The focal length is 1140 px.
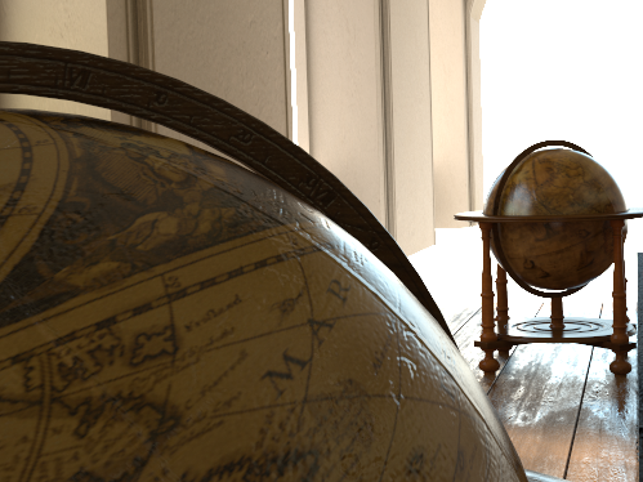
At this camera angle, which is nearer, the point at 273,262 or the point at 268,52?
the point at 273,262

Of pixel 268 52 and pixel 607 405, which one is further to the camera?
pixel 268 52

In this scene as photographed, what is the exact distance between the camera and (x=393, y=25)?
606 inches

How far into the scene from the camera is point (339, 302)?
2.43 ft

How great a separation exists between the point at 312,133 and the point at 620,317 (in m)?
8.53

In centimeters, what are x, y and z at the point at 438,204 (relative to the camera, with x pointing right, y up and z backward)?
(230, 73, -2257)

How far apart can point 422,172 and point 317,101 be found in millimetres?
2915

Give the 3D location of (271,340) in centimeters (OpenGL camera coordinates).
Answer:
(-3, -6, -67)

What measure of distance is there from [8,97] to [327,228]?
6.91 m

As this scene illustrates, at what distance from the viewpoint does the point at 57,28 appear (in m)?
7.25

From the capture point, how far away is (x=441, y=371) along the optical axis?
0.79 m

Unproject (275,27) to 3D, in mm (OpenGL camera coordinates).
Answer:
(-420, 1923, -10258)

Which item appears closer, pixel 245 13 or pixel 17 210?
pixel 17 210

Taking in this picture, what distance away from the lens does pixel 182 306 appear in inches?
25.7

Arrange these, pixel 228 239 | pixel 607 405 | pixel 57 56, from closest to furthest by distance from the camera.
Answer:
1. pixel 228 239
2. pixel 57 56
3. pixel 607 405

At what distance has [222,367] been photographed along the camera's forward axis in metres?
0.64

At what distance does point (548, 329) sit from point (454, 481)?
266 inches

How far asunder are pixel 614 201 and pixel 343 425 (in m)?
6.63

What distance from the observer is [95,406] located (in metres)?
0.59

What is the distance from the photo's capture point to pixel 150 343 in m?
0.62

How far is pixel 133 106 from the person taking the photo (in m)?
0.95

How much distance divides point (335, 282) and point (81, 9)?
267 inches

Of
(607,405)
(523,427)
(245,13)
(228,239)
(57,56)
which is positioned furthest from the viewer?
(245,13)
